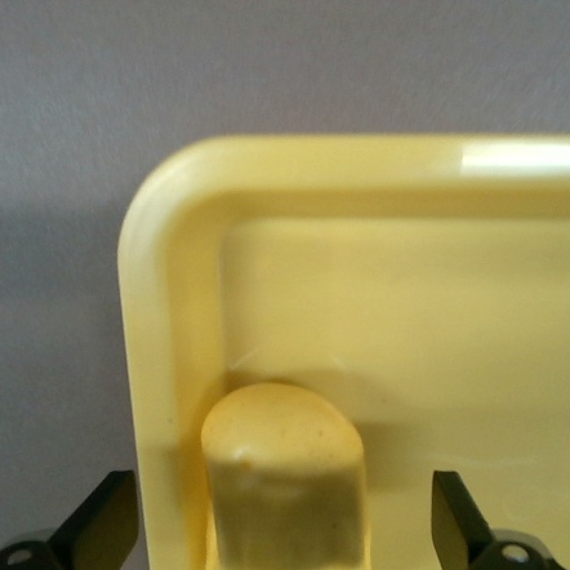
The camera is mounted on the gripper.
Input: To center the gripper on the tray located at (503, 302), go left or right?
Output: right
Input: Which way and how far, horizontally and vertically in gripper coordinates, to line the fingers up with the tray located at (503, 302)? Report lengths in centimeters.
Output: 7.4 centimeters right / 6.6 centimeters up
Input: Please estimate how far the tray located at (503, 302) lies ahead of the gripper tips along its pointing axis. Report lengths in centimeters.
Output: around 1.1 centimeters
